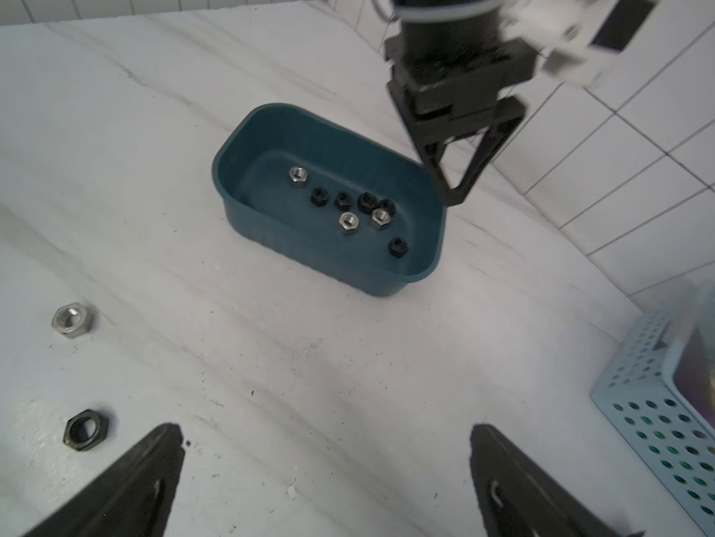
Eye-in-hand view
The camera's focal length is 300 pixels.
Query: In this picture, how far from the camera is the spot at [653, 182]?
Result: 44.2 cm
Query: What's the distance to the spot at [47, 59] from the camera position?
Result: 35.9 cm
Query: what depth is the spot at [495, 379] at
Result: 35.1 cm
